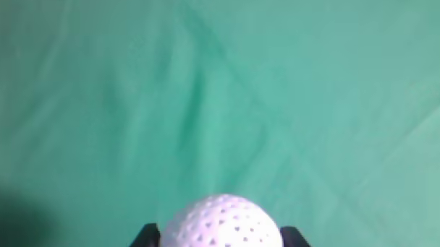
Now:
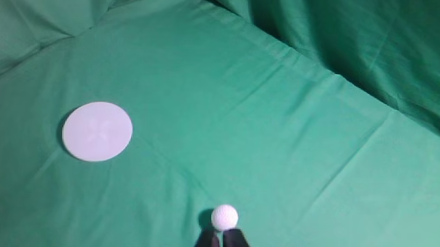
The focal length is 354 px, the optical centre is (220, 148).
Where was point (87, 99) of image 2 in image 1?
out of view
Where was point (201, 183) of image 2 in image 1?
[223, 51]
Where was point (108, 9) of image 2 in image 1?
out of view
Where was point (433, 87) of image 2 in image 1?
out of view
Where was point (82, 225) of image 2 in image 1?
[8, 107]
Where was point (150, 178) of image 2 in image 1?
[131, 33]
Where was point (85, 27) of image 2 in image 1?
out of view
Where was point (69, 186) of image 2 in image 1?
out of view
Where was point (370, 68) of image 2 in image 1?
out of view
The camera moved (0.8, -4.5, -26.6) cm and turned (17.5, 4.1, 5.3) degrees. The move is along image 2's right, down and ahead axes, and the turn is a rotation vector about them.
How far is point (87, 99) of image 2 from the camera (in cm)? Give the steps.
Same point in image 1: out of view, so can't triangulate
Depth by eye ≈ 70.4 cm
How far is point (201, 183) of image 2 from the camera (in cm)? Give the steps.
Same point in image 1: (223, 51)
Lens distortion: small
Corrected for the turn = (223, 51) rotated by (-17.5, -4.1, -5.3) degrees = (194, 163)
Parallax in y = 163 − 183 = -20 px
Pixels from centre = 163 − 148 = 15 px
Depth = (focal length × move down − pixels from centre × move ahead) ÷ parallax = (354 × (-4.5) − 15 × (-26.6)) ÷ (-20) = (-1593 − (-399)) ÷ (-20) = -1194 ÷ (-20) = 59.7 cm
